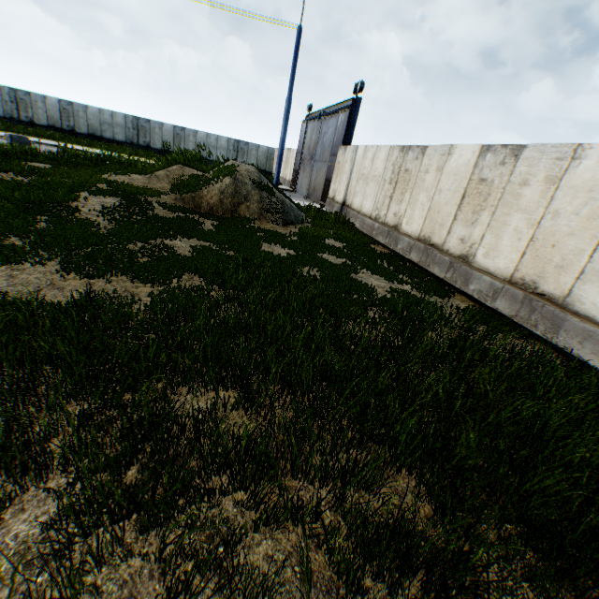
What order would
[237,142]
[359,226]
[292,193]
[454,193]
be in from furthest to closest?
[237,142] > [292,193] > [359,226] > [454,193]

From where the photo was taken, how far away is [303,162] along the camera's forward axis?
2527 centimetres

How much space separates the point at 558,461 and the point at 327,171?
19.1 meters

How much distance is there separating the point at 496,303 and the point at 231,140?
37036 mm

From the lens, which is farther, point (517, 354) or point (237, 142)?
point (237, 142)

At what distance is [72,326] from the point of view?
10.5ft

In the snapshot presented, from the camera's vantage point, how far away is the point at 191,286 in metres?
5.29

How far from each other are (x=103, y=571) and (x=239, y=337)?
2.38 metres

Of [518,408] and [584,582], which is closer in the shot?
[584,582]

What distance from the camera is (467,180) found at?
8344 mm

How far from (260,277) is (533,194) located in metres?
6.24

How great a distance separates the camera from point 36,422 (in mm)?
2520

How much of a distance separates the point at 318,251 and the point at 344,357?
5.78 m

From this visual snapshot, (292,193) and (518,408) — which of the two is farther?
(292,193)

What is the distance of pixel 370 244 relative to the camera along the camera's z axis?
12.3 metres

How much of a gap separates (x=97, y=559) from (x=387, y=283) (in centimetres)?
744

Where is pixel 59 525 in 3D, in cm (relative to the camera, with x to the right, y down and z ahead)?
(-150, 142, 188)

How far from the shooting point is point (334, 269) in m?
8.01

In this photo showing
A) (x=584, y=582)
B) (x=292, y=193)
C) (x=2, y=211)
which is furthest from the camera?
(x=292, y=193)

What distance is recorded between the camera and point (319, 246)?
980cm

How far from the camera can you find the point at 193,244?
24.6ft

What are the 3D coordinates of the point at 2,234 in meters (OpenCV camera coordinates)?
(-5.24, -1.15, 5.28)

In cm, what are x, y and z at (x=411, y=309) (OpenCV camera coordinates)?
(221, 19, 592)
